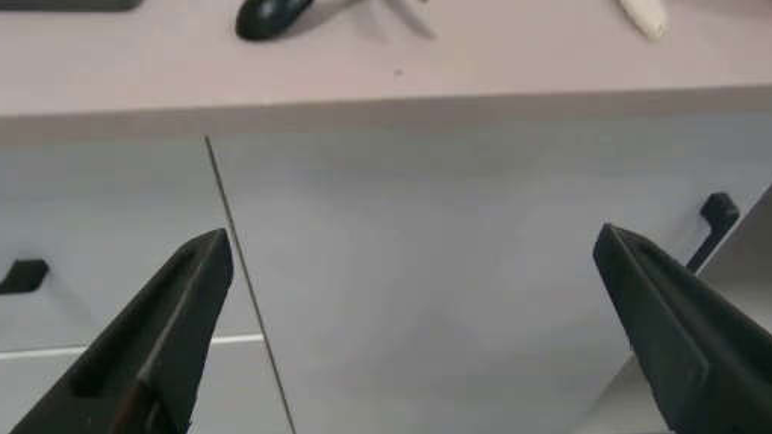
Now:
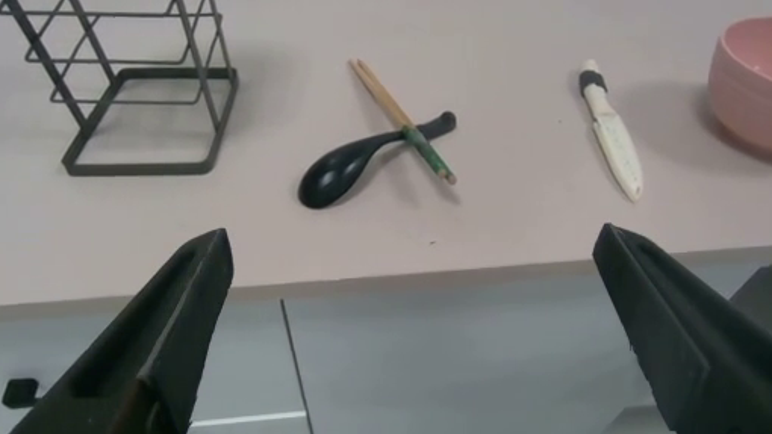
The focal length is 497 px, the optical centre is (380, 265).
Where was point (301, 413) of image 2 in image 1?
[258, 337]
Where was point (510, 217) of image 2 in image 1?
[498, 51]
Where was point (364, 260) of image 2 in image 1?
[308, 84]
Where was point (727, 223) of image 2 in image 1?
[769, 63]
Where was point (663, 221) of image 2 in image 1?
[689, 60]
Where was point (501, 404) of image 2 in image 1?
[492, 334]
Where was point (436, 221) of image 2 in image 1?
[405, 53]
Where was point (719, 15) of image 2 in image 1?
out of view
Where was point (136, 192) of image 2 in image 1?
[39, 26]
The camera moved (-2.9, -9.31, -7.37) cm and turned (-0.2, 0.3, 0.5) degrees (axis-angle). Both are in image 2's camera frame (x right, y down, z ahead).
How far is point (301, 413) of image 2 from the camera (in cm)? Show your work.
Match in image 1: (258, 337)
Lens distortion: small
With the camera's turn undone = (258, 337) rotated by (0.2, -0.3, -0.5) degrees = (256, 336)
Shift in y = 336 - 413 = -77 px
Pixels from centre = 336 - 265 = 71 px
Depth = (focal length * move down - pixels from centre * move ahead) / shift = (497 * (-9.31) - 71 * (-7.37)) / (-77) = (-4627.07 - (-523.27)) / (-77) = -4103.8 / (-77) = 53.3 cm
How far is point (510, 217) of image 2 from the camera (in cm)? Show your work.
Match in image 1: (498, 51)
Lens distortion: small
With the camera's turn undone = (498, 51) rotated by (0.2, -0.3, -0.5) degrees = (494, 48)
Shift in y = 48 - 217 = -169 px
Pixels from centre = 48 - 265 = -217 px
Depth = (focal length * move down - pixels from centre * move ahead) / shift = (497 * (-9.31) - (-217) * (-7.37)) / (-169) = (-4627.07 - 1599.29) / (-169) = -6226.36 / (-169) = 36.8 cm
